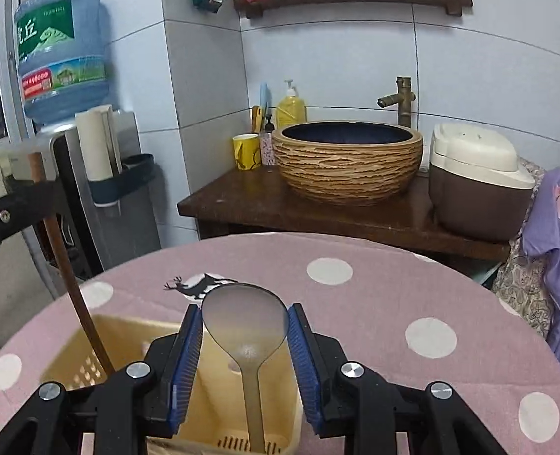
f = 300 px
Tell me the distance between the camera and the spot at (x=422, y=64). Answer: 76.6 centimetres.
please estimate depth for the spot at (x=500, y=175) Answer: 41.5 centimetres.
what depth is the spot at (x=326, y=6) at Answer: 77.8 centimetres.
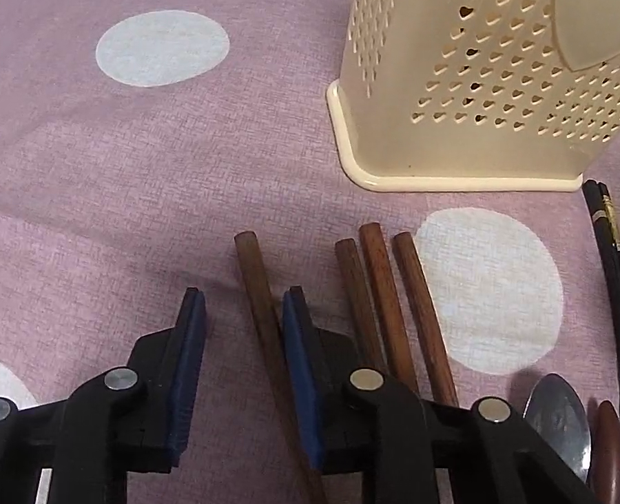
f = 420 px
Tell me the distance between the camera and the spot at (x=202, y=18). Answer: 19.8 centimetres.
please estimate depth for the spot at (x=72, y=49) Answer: 17.4 centimetres.
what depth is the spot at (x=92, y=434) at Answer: 6.1 centimetres.
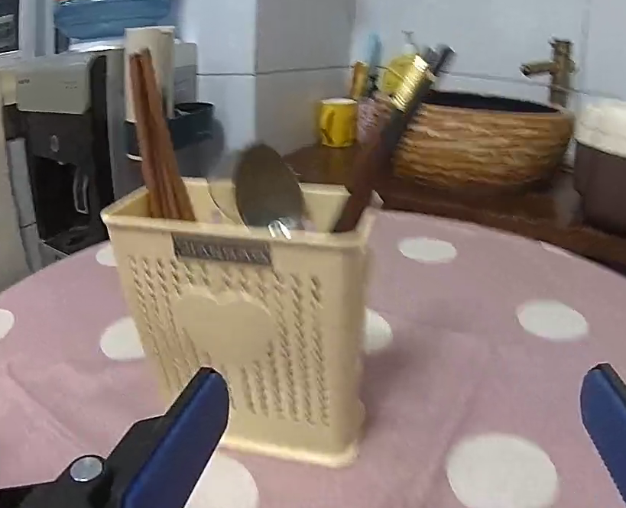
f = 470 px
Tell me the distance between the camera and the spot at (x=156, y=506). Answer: 7.6 centimetres.
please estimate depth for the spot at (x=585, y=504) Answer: 21.5 centimetres.
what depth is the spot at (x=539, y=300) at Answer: 43.5 centimetres.
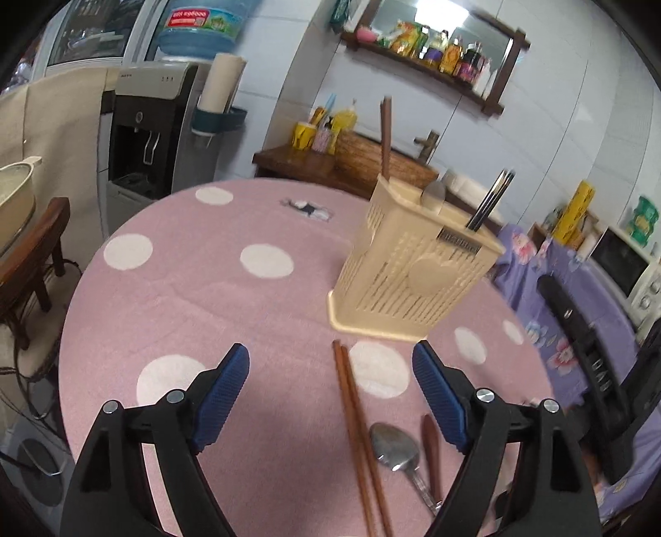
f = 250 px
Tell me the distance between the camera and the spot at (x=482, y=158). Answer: 93.1 centimetres.
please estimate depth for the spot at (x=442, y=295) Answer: 24.8 centimetres.
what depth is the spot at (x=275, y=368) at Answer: 20.8 centimetres.
